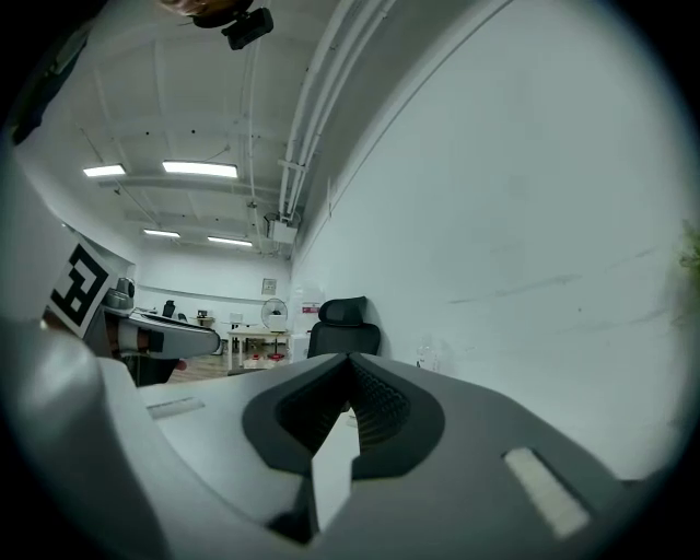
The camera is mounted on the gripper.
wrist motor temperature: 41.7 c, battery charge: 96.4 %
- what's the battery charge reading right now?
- 96.4 %
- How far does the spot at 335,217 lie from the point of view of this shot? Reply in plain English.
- From the viewpoint of this photo, the spot at 335,217 is 1.56 metres away.
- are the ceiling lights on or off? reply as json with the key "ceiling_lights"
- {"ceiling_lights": "on"}
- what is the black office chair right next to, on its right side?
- the white wall
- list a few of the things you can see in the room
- office chair, fan, table, ceiling lights, pipes
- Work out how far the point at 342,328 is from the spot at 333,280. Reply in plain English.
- The distance of the point at 342,328 from the spot at 333,280 is about 0.62 metres.
